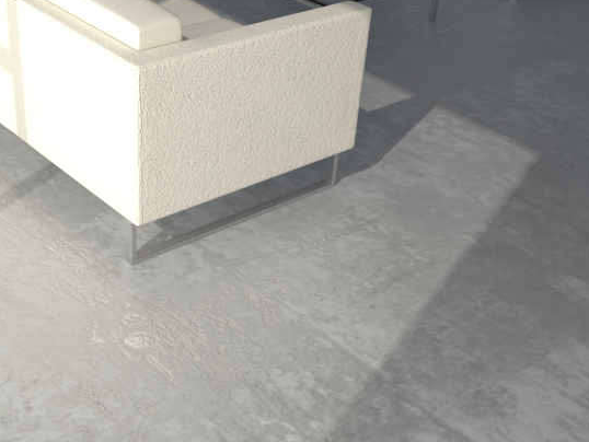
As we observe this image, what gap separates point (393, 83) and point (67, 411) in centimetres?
215

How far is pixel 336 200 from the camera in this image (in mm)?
3003

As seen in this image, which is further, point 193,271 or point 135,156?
point 193,271

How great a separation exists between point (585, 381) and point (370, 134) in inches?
52.9

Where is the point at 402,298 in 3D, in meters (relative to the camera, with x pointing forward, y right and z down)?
(2.59, 0.29, 0.21)

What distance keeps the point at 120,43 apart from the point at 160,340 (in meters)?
0.74

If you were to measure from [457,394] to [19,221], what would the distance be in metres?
1.33

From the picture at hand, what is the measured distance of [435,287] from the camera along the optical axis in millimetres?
2643

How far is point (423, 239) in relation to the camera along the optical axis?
2.85 meters

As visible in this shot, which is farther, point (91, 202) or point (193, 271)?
point (91, 202)

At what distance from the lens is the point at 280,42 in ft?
8.38

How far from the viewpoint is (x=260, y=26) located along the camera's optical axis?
255 cm

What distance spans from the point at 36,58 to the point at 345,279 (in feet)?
3.37

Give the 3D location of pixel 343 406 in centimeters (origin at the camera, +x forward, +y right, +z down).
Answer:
(220, 11, 42)

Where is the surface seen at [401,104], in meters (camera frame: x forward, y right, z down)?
(3.65, 0.40, -0.43)

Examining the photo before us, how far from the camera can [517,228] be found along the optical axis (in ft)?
9.67

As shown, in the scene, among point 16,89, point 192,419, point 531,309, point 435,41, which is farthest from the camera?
point 435,41

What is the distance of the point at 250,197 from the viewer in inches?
117

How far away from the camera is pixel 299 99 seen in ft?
8.87

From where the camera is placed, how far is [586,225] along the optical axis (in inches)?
118

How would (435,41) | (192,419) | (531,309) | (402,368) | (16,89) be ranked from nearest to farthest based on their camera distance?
(192,419) < (402,368) < (531,309) < (16,89) < (435,41)

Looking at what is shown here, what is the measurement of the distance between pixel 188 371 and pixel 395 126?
154 cm

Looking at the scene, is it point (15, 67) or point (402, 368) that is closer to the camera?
point (402, 368)
